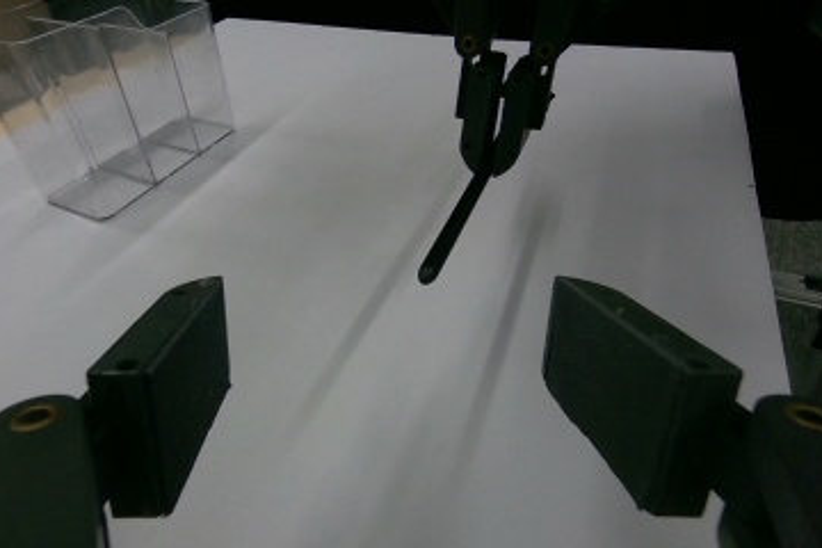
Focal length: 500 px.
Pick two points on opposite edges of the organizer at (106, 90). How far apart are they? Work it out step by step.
Actual size: about 13.2 cm
Edges: (5, 129), (220, 66)
Size in the image = sqrt((220 - 5)^2 + (129 - 66)^2) = 224 px
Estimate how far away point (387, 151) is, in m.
0.334
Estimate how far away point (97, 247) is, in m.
0.275
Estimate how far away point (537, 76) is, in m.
0.177
